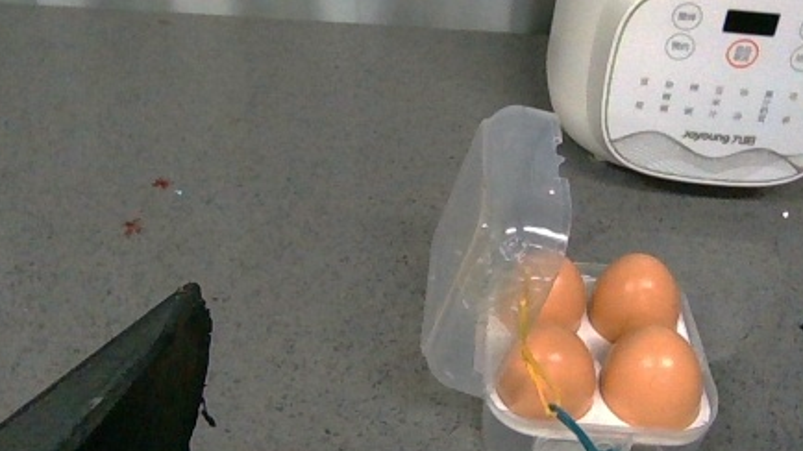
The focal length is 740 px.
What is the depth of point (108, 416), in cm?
7.2
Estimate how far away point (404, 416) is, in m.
0.343
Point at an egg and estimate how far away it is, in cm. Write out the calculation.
Pixel: (652, 377)
Edge pixels: (602, 372), (702, 380)
Size in the image = √((702 − 602)² + (380 − 372)²) = 100 px
True size ≈ 4.1 cm
Depth = focal length × true size / size in the image = 740 × 4.1 / 100 = 30.3 cm
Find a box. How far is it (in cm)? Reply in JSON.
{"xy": [504, 230], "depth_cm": 25.0}
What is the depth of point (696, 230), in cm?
48.0
